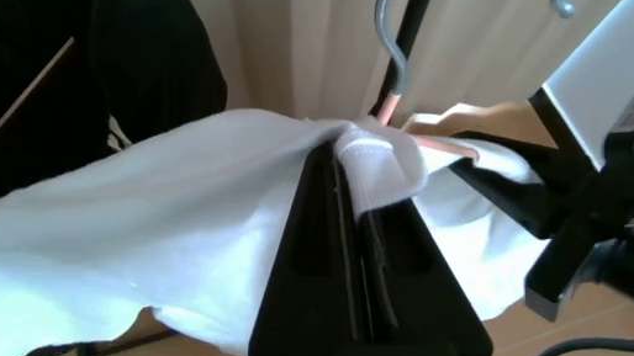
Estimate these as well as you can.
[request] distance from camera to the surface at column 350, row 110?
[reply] 1133 millimetres
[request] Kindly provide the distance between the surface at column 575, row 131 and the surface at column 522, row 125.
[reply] 159 millimetres
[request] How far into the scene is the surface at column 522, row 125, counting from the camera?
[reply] 1358 millimetres
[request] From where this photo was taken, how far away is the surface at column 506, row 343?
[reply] 1150 millimetres
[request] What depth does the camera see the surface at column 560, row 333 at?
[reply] 1159 millimetres
